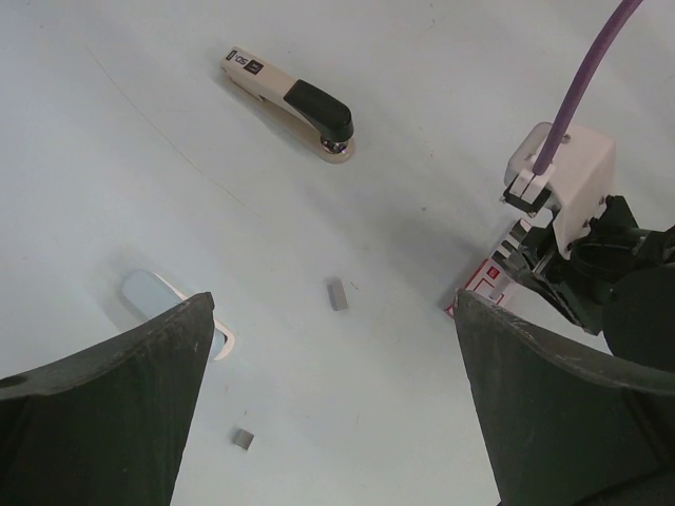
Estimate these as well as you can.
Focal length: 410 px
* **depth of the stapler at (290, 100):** 37.4 cm.
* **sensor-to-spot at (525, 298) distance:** 40.4 cm.
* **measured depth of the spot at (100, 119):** 40.7 cm.
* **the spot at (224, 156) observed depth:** 40.9 cm.
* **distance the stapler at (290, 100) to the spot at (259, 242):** 13.5 cm.
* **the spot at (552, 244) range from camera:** 27.9 cm.
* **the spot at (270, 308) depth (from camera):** 38.7 cm.
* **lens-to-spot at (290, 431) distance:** 37.0 cm.
